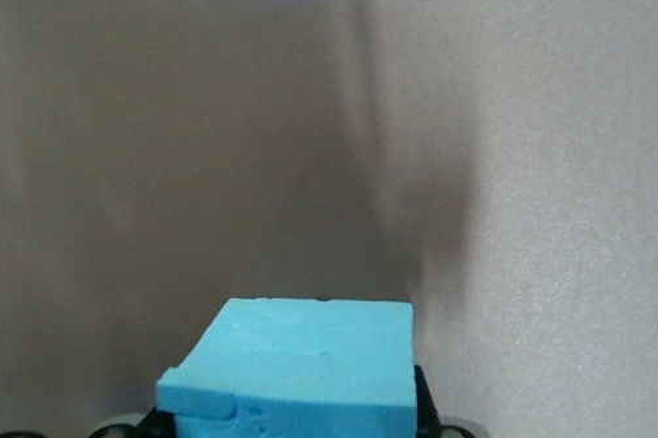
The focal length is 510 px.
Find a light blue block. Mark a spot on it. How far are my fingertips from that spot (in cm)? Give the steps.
Where the fingertips would meet: at (306, 405), depth: about 16.4 cm
Light blue block: at (291, 397), depth: about 11.6 cm
Forward = object depth - fingertip depth = 11.6 - 16.4 = -4.8 cm
Right of the fingertips: about 0.0 cm
Down from the fingertips: about -2.0 cm
Total distance = sqrt(forward^2 + right^2 + down^2) = sqrt((-4.8)^2 + 0.0^2 + (-2.0)^2) = 5.2 cm
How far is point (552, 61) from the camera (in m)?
0.135
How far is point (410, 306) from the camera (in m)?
0.160
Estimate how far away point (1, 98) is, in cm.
16.1
